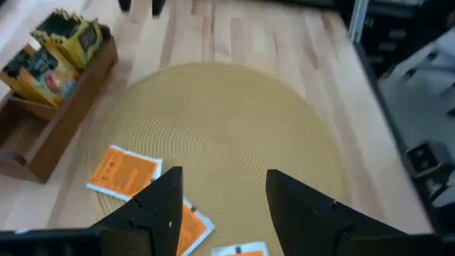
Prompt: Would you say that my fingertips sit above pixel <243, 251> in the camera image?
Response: Yes.

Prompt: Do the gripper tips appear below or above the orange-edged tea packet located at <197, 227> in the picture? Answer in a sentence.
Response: In the picture, the gripper tips are above the orange-edged tea packet located at <197, 227>.

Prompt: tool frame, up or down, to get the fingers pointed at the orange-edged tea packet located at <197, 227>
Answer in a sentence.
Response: In the gripper's own frame, the vertical direction toward the orange-edged tea packet located at <197, 227> is down.

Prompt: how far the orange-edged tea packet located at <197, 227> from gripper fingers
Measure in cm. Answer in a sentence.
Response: Distance from the claw tips to the orange-edged tea packet located at <197, 227> is estimated at 21.5 cm.

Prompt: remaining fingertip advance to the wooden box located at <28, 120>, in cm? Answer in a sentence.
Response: The approach depth from the fingertips to the wooden box located at <28, 120> is about 23.7 cm.

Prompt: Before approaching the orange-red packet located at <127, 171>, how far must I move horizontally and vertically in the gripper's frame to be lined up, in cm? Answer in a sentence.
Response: The in-plane displacement from the gripper axis to the orange-red packet located at <127, 171> amounts to 11.1 cm left and 10.0 cm down.

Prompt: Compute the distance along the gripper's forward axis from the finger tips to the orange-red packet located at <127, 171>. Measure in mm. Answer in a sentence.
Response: Along the gripper's pointing direction, the orange-red packet located at <127, 171> lies ahead of the fingertips by 195 mm.

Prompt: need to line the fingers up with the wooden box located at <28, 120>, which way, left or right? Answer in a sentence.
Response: To grasp the wooden box located at <28, 120>, the jaws have to slide left.

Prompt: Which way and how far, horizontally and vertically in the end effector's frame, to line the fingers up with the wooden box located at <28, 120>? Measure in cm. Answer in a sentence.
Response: To center the wooden box located at <28, 120> on the tool axis, the gripper moves 25.5 cm left and 4.5 cm down.

